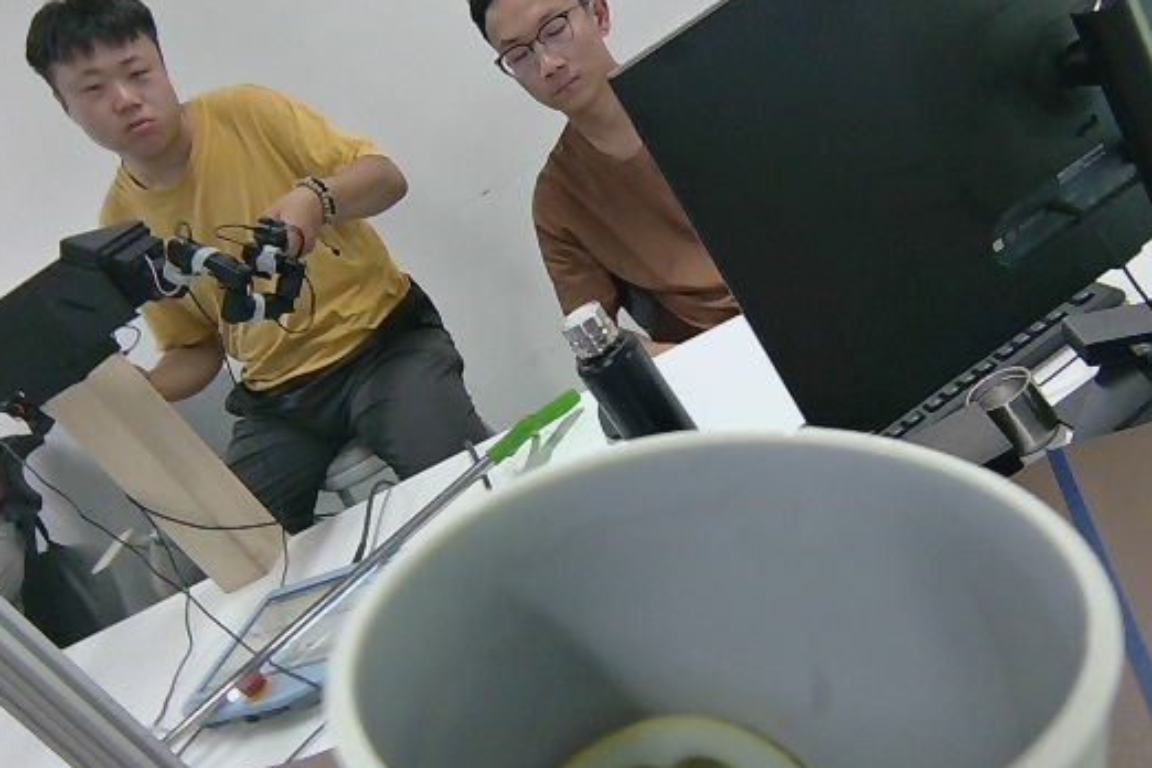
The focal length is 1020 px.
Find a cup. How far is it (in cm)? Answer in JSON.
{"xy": [864, 599], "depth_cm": 14.2}
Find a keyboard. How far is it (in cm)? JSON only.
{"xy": [1049, 343], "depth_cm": 92.8}
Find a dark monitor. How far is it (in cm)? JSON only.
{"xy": [872, 140], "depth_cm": 66.4}
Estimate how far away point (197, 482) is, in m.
1.55
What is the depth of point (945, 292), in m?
0.72
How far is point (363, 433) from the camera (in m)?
1.86
